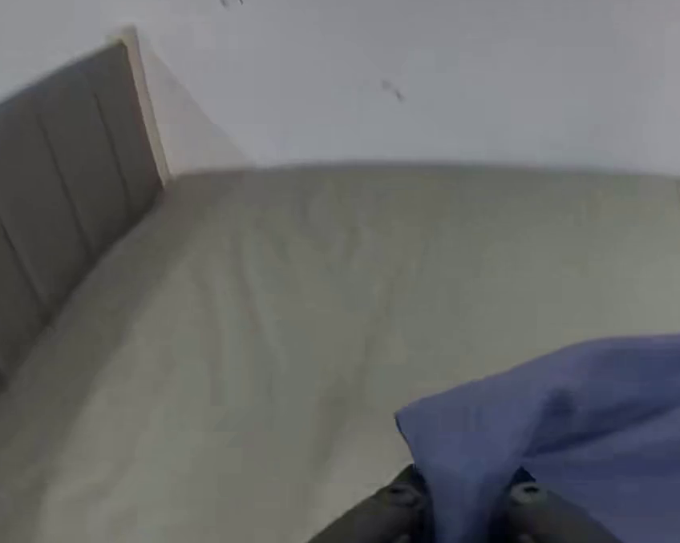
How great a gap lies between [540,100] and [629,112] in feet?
0.679

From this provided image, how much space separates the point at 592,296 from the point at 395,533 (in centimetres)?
61.7

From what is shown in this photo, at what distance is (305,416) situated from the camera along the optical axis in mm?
510

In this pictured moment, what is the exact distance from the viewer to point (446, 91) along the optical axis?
35.27 inches

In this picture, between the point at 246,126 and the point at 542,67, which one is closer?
the point at 542,67

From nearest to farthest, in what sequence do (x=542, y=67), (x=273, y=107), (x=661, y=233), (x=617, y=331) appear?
1. (x=617, y=331)
2. (x=661, y=233)
3. (x=542, y=67)
4. (x=273, y=107)

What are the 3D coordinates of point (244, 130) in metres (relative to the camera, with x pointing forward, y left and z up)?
(1.042, 0.235, 0.327)

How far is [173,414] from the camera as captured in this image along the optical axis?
0.538 m

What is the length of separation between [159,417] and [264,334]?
7.10 inches

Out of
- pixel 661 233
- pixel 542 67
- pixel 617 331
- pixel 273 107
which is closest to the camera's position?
pixel 617 331

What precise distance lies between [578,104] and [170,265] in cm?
87.4

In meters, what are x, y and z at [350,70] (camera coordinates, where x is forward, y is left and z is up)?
(0.911, -0.007, 0.423)

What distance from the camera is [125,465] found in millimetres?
485

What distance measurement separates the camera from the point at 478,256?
2.285 feet

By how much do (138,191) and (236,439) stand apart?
71.0 centimetres

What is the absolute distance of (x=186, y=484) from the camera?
0.459m

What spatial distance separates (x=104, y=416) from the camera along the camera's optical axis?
547mm

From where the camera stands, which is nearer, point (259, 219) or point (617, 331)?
point (617, 331)

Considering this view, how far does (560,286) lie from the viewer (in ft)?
2.007

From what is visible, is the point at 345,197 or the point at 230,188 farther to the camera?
the point at 230,188

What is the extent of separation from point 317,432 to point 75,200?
2.162ft

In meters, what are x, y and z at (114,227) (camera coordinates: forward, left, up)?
(0.916, 0.486, 0.091)

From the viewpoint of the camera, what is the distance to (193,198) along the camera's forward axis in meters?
1.000
